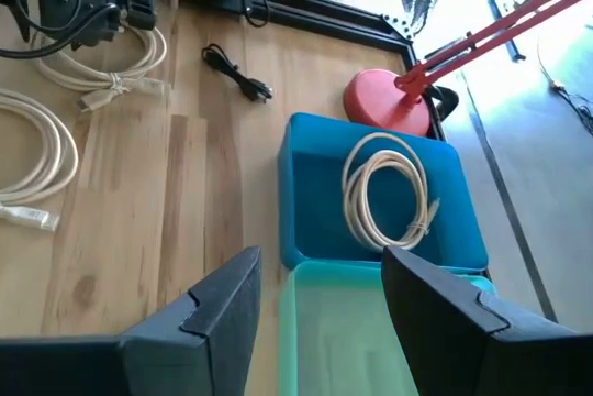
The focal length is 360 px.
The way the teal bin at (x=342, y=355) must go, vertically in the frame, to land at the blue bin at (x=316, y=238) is up.
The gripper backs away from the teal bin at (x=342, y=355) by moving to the left.
